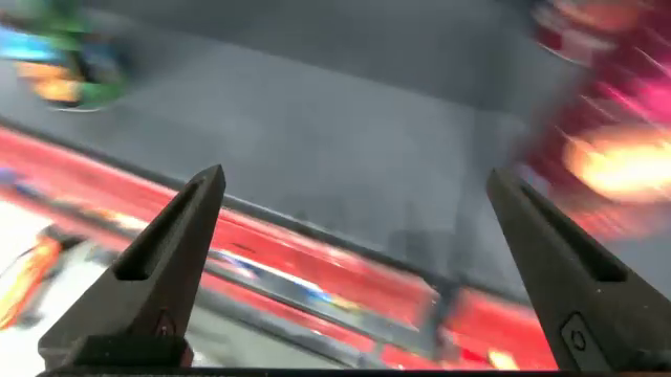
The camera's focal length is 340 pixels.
(1) Tell me the distance from the viewpoint to the surface at column 519, row 342.
Solution: 21 centimetres
(2) The surface at column 111, row 61 is less than 70 centimetres from camera, true? (yes/no)
Solution: yes
(3) What's the 3D distance the surface at column 477, row 351 to the surface at column 111, row 61?
Solution: 39 centimetres
(4) the camera and the surface at column 509, row 125 more than 20 centimetres apart? (yes/no)
Solution: yes
(5) Pick the nearer of the surface at column 374, row 65 and the surface at column 477, row 351.
Solution: the surface at column 477, row 351
(6) Which one is closer to the lens, the surface at column 163, row 124 or the surface at column 289, row 42, in this image?
Solution: the surface at column 163, row 124
